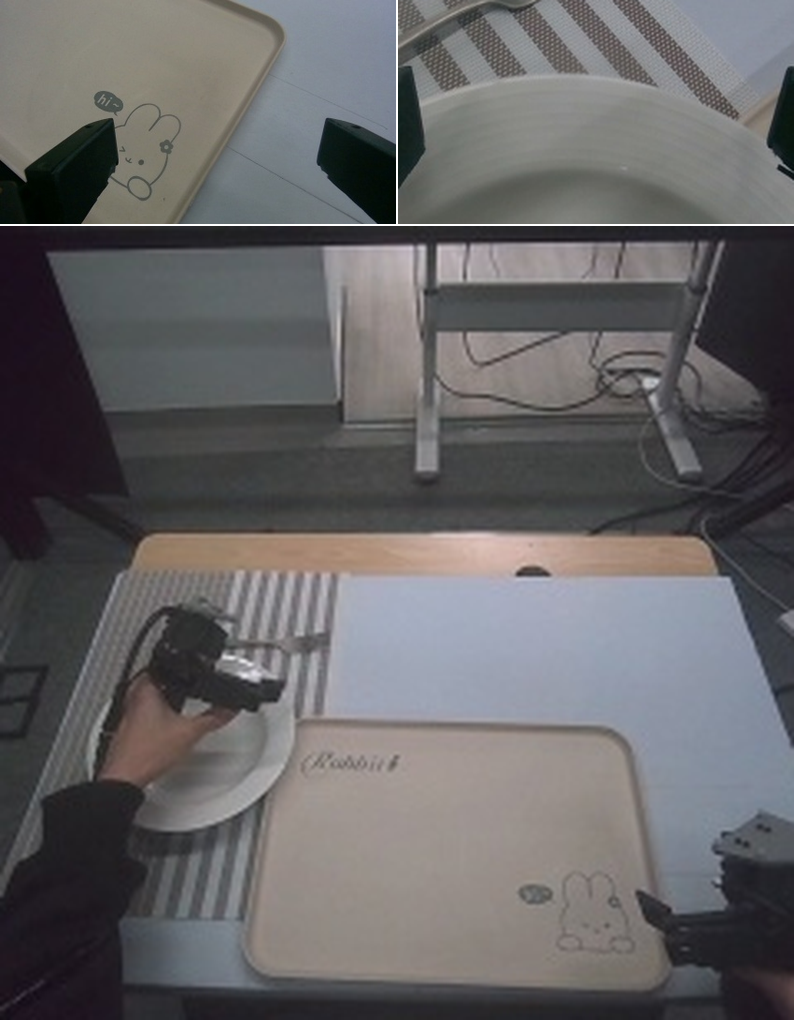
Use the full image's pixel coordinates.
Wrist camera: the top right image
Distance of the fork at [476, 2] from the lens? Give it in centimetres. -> About 16.0 cm
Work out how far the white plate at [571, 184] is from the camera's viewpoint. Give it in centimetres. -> About 11.7 cm
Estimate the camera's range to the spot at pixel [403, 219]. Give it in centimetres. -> About 9.8 cm
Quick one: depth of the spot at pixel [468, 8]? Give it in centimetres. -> About 15.9 cm
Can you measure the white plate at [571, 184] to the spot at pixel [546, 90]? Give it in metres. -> About 0.032 m
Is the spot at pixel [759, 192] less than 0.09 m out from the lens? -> No
